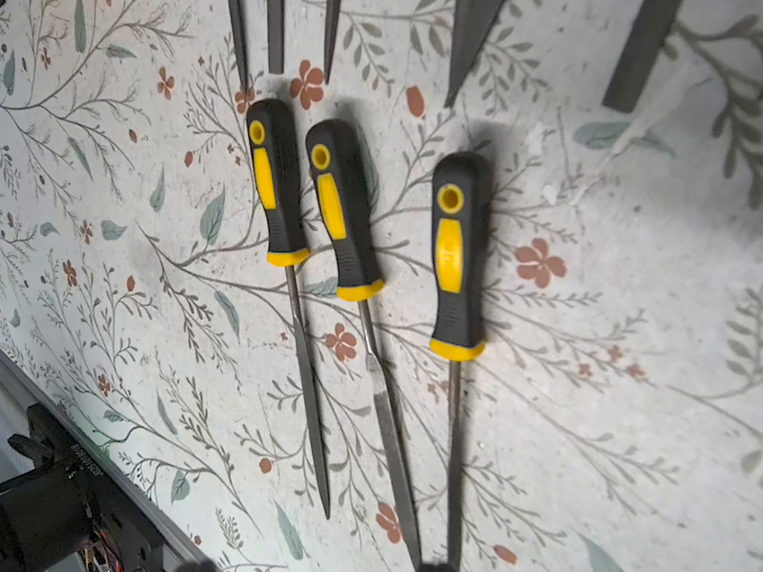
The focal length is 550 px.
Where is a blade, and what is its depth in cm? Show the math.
Position in the image: (303, 337)
Endpoints: (291, 266), (327, 517)
Size in the image = sqrt((327 - 291)**2 + (517 - 266)**2) = 254 px
Physical size ~ 11.3 cm
Distance = focal length * physical size / size in the image = 550 * 11.3 / 254 = 24.5 cm
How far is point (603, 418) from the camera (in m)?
0.163
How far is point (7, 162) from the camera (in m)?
0.421
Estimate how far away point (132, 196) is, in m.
0.313
